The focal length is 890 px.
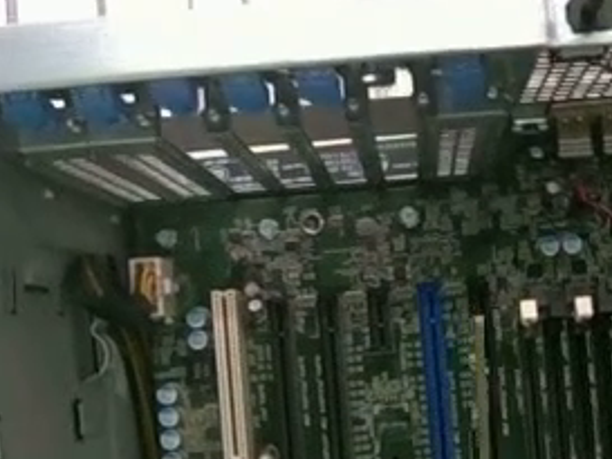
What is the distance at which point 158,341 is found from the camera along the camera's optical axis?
37.3 centimetres

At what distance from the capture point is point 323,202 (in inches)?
14.65

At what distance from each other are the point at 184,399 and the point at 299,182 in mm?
101

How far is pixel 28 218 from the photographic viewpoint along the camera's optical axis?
11.58 inches

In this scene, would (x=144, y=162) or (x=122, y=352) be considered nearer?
(x=144, y=162)

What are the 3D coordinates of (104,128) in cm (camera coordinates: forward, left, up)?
(27.0, 5.7, 2.8)

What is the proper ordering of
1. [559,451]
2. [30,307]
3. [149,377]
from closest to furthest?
[30,307], [559,451], [149,377]

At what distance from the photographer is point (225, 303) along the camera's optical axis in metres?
0.359

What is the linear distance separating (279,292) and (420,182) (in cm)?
7.4

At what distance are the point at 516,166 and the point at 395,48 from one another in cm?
15.7

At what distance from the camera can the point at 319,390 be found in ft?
1.184

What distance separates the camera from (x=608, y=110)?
1.107 ft

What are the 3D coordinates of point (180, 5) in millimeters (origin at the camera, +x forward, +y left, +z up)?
(407, 53, 96)

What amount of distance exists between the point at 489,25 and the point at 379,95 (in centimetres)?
5.0

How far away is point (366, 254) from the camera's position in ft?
1.203

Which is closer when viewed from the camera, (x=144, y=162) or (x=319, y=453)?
(x=144, y=162)

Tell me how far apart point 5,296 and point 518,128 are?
0.191 m

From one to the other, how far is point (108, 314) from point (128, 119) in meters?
0.081

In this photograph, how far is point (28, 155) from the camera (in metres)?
0.280

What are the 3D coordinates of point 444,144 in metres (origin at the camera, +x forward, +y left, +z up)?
(0.296, -0.047, 0.028)

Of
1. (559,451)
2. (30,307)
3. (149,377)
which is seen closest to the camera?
(30,307)

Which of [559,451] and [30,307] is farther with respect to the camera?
[559,451]

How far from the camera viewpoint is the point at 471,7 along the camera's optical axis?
22.0 cm
